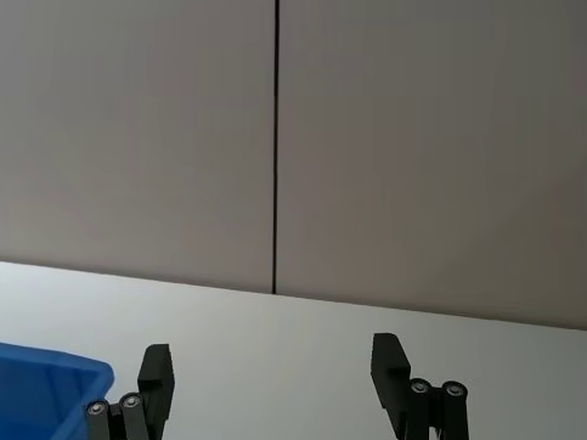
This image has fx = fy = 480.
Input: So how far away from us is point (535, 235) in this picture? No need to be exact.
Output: 471 millimeters
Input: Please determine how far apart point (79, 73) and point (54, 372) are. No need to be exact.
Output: 309 millimeters
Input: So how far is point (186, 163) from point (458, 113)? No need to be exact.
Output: 271 millimeters
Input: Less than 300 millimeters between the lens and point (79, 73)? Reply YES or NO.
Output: NO
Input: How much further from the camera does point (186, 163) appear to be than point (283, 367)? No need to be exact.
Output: 68 millimeters
